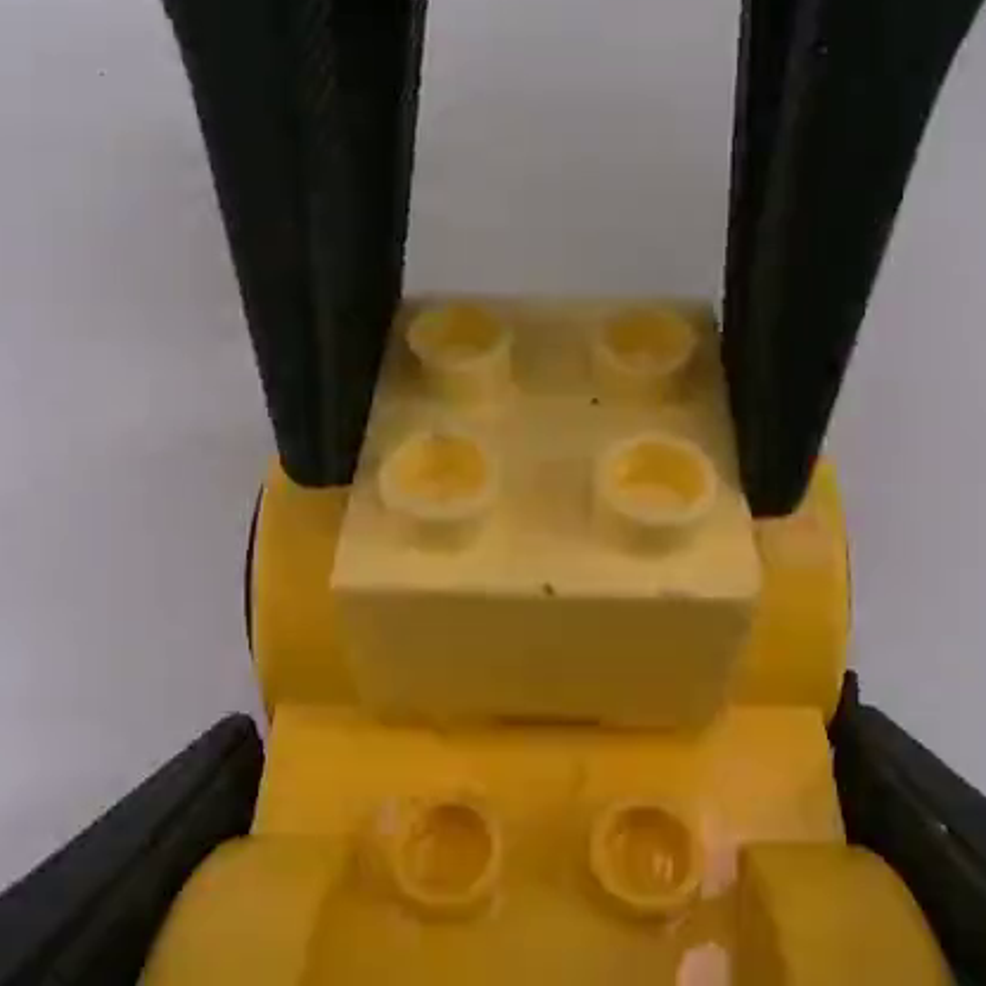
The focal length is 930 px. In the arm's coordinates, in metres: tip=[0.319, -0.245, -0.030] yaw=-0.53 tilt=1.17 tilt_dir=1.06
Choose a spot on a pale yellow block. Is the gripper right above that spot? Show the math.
Pale yellow block: at (548, 622)
Where the gripper would land: (548, 762)
Offset right in the picture ≈ 0.002 m
Offset up in the picture ≈ -0.001 m
Picture right, in the arm's axes = (cos(yaw), sin(yaw)) = (cos(-0.53), sin(-0.53)) = (0.863, -0.506)
Picture up, in the arm's axes = (-sin(yaw), cos(yaw)) = (0.506, 0.863)
Move = offset right × picture right + offset up × picture up = 0.002 × (0.863, -0.506) + (-0.001) × (0.506, 0.863) = (0.001, -0.002) m
New position = tip + move = (0.319, -0.245) + (0.001, -0.002) = (0.320, -0.247) m
Length of the move = √(0.001² + (-0.002)²) = 0.002 m
Lined up (within 0.02 m)? 0.002 < 0.02, so yes
